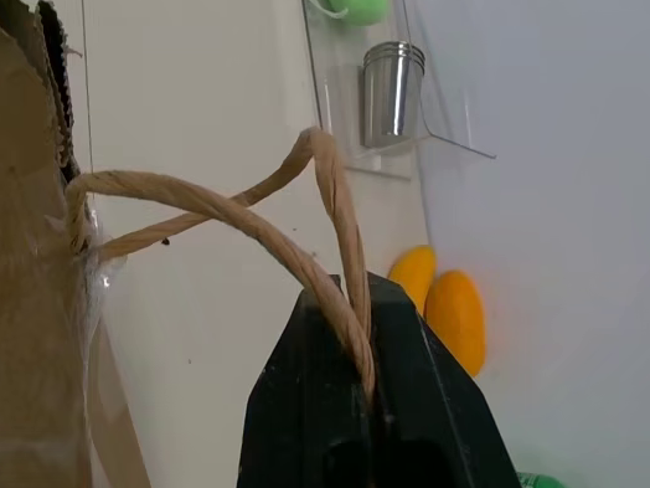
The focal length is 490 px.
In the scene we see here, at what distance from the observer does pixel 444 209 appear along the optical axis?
583 mm

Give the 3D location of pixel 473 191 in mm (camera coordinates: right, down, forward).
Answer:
(167, -59, 563)

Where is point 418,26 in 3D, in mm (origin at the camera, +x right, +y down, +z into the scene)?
(112, -260, 592)

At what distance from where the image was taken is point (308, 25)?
1.463 ft

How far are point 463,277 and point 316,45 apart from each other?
11.50 inches

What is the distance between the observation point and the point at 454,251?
0.575 meters

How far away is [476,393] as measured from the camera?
6.5 centimetres

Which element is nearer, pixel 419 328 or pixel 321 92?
pixel 419 328

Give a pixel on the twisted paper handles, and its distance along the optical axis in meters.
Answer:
(215, 214), 0.069 meters

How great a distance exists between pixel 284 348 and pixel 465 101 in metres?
0.543

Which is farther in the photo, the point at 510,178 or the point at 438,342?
the point at 510,178

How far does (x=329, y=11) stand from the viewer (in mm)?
450

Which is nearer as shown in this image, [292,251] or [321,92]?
[292,251]

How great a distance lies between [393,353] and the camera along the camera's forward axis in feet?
0.219

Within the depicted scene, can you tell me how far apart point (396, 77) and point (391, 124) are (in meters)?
0.050

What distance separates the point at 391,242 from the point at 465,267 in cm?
9.5

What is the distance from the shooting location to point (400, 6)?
1.952ft

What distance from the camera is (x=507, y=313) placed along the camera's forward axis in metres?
0.540
